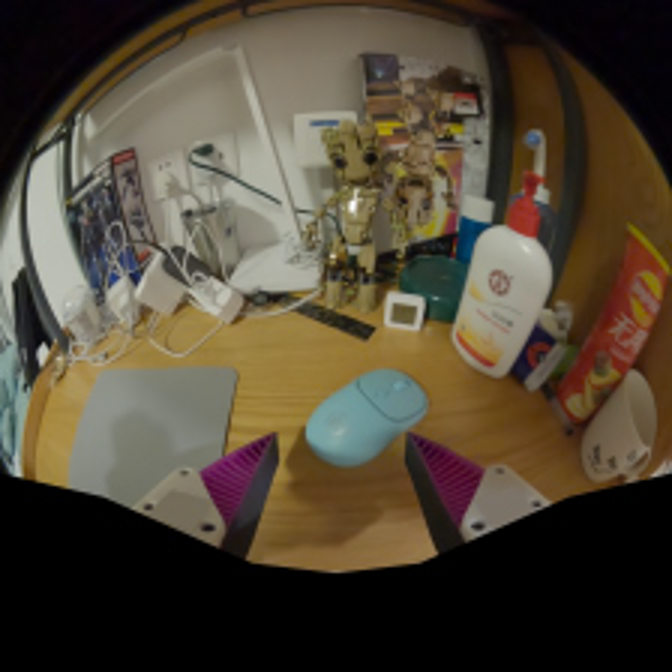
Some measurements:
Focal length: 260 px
In this image, the depth of the spot at pixel (241, 532) is roughly seven centimetres.
Relative to the camera, the spot at pixel (370, 319) sits at a depth of thirty-two centimetres.
Between the spot at pixel (364, 472) and the spot at pixel (265, 241), the more distant from the lens is the spot at pixel (265, 241).
When the spot at pixel (247, 448) and the spot at pixel (199, 496) are compared by distance to the camera, the closer is the spot at pixel (199, 496).
The estimated depth of the spot at pixel (202, 211) from the camera is thirty-three centimetres.
Going straight from the spot at pixel (199, 496) to the spot at pixel (247, 448) covers five centimetres.
A string stretched from the spot at pixel (364, 472) to the spot at pixel (241, 532) would measure thirteen centimetres.
The direct distance between the spot at pixel (370, 319) and the spot at pixel (265, 241) works out to twenty-six centimetres.
